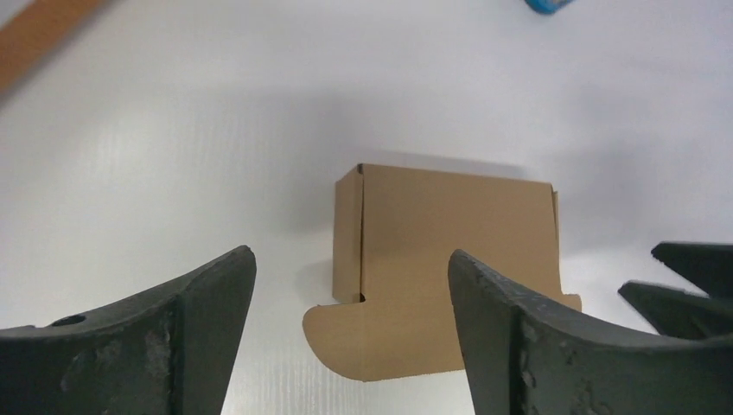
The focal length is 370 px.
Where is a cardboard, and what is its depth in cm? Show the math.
Position in the image: (413, 213)
Endpoints: (435, 372), (456, 174)
Size in the image = √((456 - 435)² + (372 - 174)²) = 199 px
Actual size ≈ 13.9 cm
Distance = focal length × actual size / size in the image = 370 × 13.9 / 199 = 25.8 cm
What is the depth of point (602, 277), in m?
0.40
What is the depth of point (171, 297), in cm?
9.0
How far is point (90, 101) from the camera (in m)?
0.24
